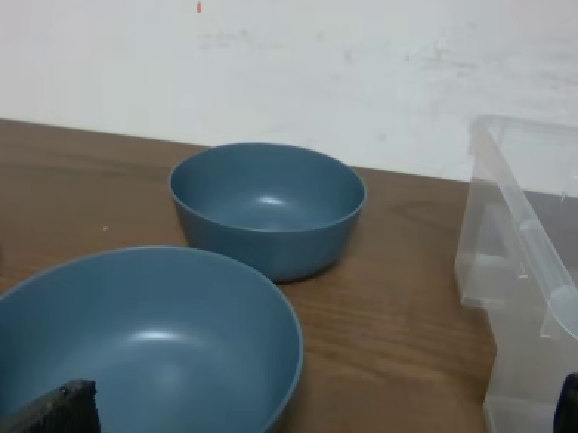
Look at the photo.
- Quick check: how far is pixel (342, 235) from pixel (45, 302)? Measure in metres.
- Roughly 0.210 metres in a straight line.
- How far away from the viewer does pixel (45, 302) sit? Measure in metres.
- Pixel (45, 302) sits about 0.279 metres away.
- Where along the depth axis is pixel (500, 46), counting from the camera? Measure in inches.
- Approximately 20.2 inches.
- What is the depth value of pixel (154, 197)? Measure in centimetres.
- About 50.0 centimetres from the camera.
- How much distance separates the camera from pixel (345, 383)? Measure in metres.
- Maybe 0.307 metres.
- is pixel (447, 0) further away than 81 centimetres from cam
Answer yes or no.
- no
